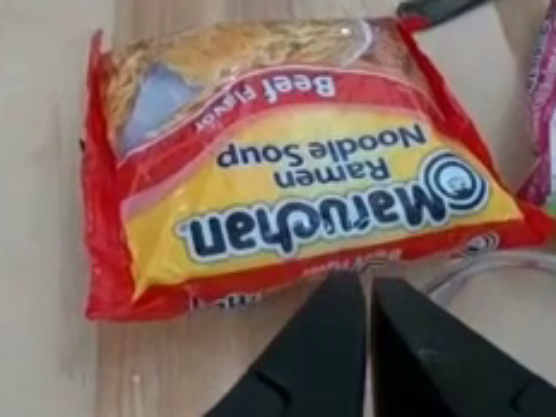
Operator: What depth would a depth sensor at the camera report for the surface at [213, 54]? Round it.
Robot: It's about 0.27 meters away.
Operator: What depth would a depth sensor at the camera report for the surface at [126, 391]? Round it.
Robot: It's about 0.24 meters away.
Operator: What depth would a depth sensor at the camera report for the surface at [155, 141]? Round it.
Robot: It's about 0.25 meters away.
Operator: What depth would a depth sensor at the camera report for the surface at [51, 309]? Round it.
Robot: It's about 0.25 meters away.
